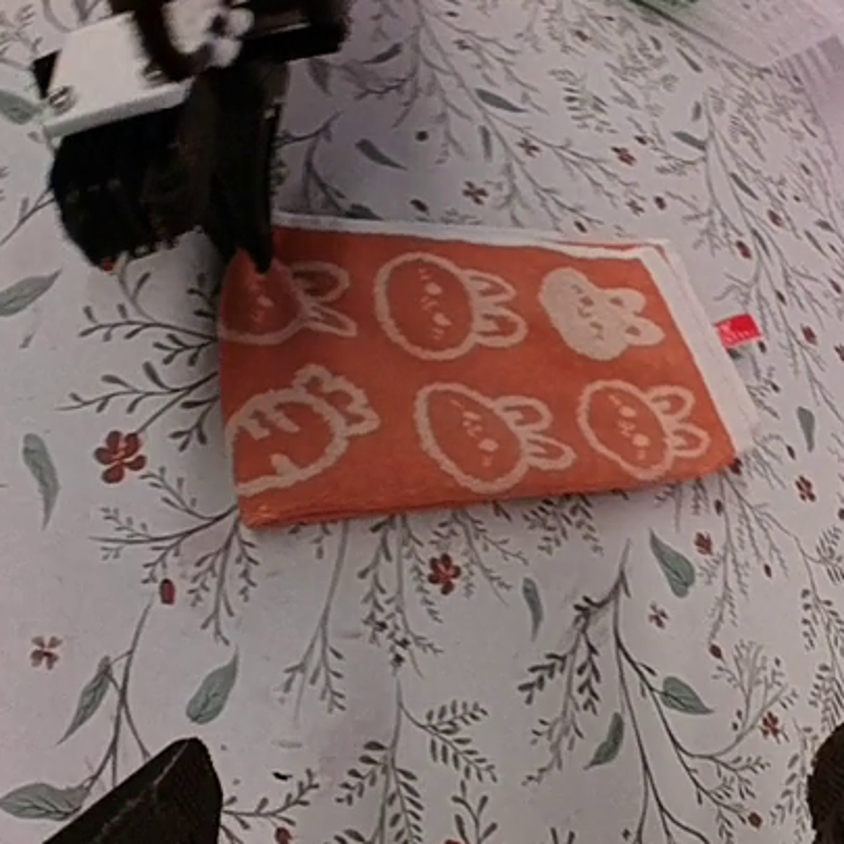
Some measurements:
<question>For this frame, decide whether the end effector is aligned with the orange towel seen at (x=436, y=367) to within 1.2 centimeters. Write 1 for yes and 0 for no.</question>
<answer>0</answer>
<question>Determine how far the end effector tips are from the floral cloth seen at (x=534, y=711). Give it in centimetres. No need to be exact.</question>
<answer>17 centimeters</answer>
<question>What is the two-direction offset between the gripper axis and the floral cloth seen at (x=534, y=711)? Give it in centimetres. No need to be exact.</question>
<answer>right by 1 centimeter, then down by 12 centimeters</answer>
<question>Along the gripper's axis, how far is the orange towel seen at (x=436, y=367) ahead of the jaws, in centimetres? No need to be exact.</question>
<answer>20 centimeters</answer>
